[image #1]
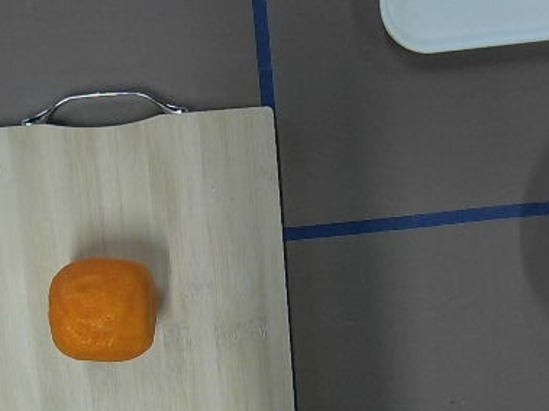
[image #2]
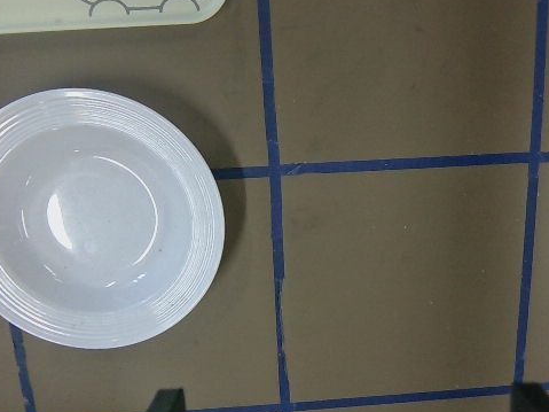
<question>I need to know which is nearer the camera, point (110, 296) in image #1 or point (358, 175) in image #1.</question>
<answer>point (110, 296) in image #1</answer>
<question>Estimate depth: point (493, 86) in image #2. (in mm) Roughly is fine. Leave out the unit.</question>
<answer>456</answer>
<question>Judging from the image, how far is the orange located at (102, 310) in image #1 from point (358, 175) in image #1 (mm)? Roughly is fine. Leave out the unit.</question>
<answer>210</answer>
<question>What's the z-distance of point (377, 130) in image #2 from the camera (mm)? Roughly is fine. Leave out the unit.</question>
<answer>465</answer>
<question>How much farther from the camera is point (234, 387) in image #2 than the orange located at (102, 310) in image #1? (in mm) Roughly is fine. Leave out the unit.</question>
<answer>117</answer>
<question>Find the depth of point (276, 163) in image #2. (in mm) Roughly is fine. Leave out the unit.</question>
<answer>471</answer>
